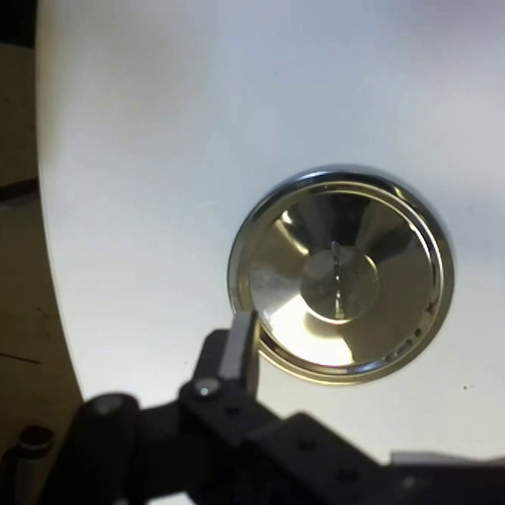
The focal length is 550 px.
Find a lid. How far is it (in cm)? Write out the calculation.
Pixel: (341, 265)
Edge pixels: (283, 183), (399, 367)
Apparent size = √((399 - 283)² + (367 - 183)²) = 218 px
Actual size ≈ 9.9 cm
Depth = focal length × actual size / apparent size = 550 × 9.9 / 218 = 25.0 cm
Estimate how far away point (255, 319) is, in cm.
15.2
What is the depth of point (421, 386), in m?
0.26
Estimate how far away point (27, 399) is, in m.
1.22
